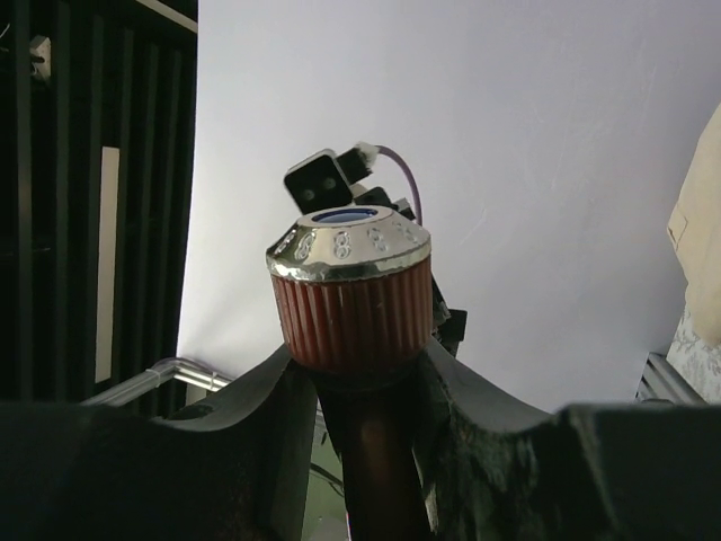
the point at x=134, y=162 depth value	84.9 in.
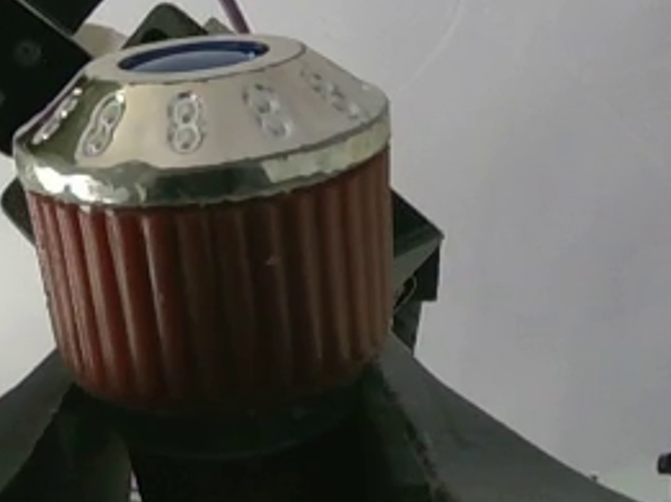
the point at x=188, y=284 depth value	3.6 in.
